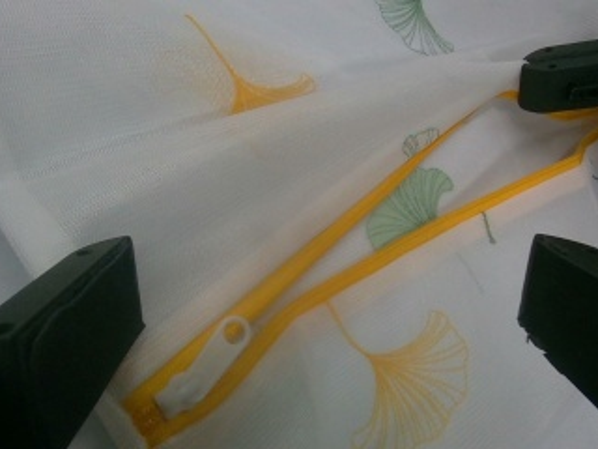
Next, the distance between point [555, 79] and point [30, 268]. Use inches. Number only.
8.4
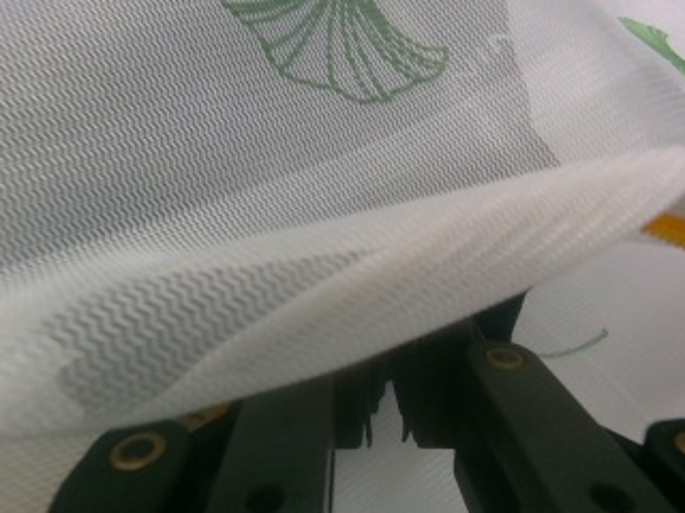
Next, the distance between point [433, 458] and point [446, 475]. Use inches. Number only.
0.2
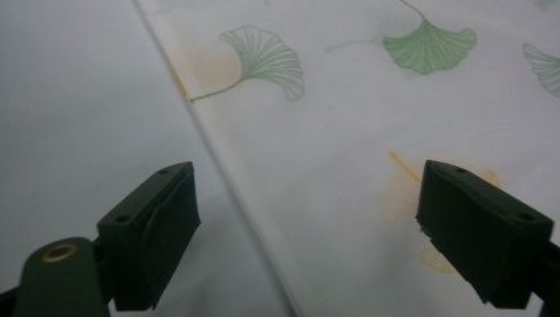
Next, the distance between point [305, 193] and point [497, 62]. Use inches. Number only.
5.6
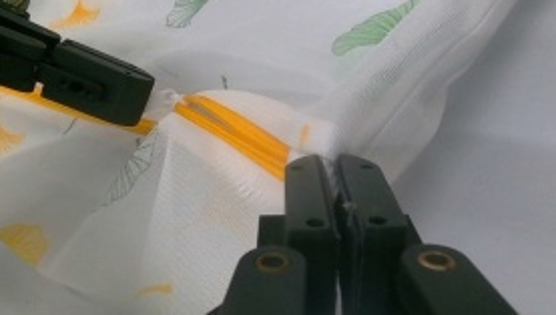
Next, the distance between point [482, 23] and point [458, 95]. Use inches. Number only.
1.1
